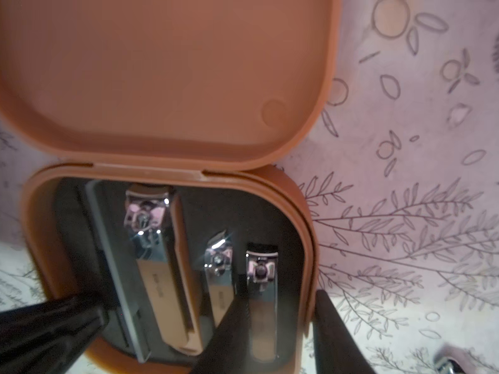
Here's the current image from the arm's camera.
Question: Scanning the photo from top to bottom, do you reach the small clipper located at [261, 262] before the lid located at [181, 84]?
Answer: no

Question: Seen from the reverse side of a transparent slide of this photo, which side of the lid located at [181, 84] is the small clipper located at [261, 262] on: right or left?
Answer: left

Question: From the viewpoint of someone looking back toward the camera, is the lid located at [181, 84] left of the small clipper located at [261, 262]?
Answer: no

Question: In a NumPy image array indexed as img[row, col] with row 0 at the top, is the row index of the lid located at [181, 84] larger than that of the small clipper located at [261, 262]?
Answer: no

